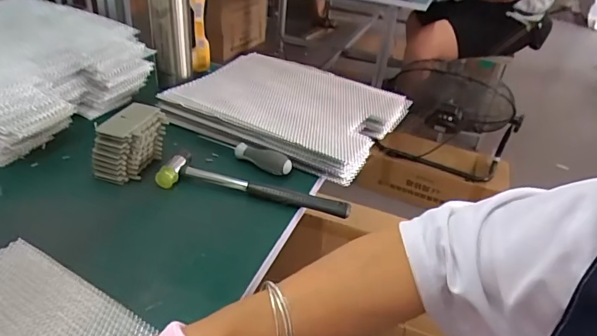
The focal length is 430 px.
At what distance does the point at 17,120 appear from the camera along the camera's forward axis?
0.531 m

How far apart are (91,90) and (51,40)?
0.278 feet

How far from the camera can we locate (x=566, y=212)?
259 millimetres

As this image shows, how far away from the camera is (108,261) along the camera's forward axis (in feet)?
1.451

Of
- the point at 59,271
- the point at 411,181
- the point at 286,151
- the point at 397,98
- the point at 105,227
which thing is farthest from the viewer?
the point at 411,181

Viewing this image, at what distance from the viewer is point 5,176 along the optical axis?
0.537 meters

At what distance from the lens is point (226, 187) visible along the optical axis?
55.6cm

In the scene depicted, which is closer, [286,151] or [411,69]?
[286,151]

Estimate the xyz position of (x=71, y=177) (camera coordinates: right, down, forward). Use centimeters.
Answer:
(-28.9, 1.2, 54.7)

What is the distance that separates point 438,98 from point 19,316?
1532 mm

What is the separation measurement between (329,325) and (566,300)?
15.2cm

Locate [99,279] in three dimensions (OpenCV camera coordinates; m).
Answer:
(-0.192, 0.108, 0.417)

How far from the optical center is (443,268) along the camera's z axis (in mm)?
317

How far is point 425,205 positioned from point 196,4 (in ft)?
4.276

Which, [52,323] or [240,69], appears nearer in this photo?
[52,323]

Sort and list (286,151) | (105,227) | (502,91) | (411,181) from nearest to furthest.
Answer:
(105,227) → (286,151) → (502,91) → (411,181)

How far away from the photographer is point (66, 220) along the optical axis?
1.568ft

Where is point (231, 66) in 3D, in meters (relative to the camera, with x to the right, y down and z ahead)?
(-0.126, -0.191, 0.810)

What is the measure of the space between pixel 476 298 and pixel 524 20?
1938 mm

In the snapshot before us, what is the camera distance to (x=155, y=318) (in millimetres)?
392

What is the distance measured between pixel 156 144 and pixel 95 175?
0.284 feet

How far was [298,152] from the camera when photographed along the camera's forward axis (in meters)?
0.597

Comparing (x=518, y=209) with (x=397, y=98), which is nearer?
(x=518, y=209)
